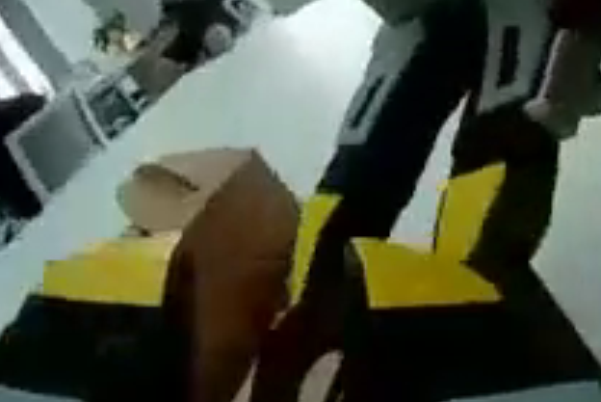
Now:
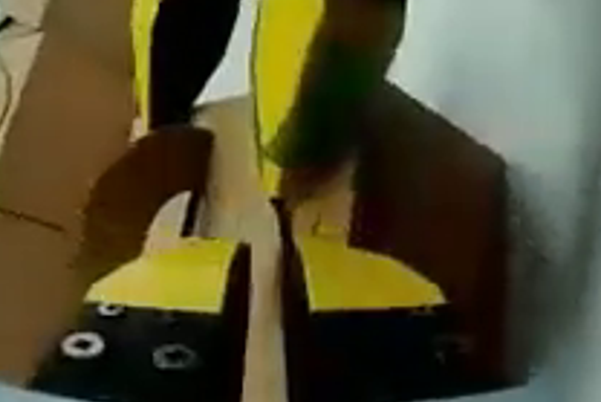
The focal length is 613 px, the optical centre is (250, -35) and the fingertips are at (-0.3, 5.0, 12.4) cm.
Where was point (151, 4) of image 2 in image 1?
[323, 212]
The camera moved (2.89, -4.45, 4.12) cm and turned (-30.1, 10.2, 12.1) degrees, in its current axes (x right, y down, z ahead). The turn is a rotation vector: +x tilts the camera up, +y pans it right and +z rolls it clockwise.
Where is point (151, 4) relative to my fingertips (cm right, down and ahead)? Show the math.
In image 1: (323, 212)
Lens distortion: too large to triangulate
Depth by eye ≈ 16.3 cm
Right of the camera = (x − centre x) × depth / focal length = (151 − 250) × 16.3 / 613 = -2.6 cm
Down from the camera = (y − centre y) × depth / focal length = (4 − (-35)) × 16.3 / 613 = 1.0 cm
Offset = (right, down, depth) − fingertips = (-2.6, 1.0, 16.3) − (-0.3, 5.0, 12.4) = (-2.3, -4.0, 3.9) cm
Between the fingers? no
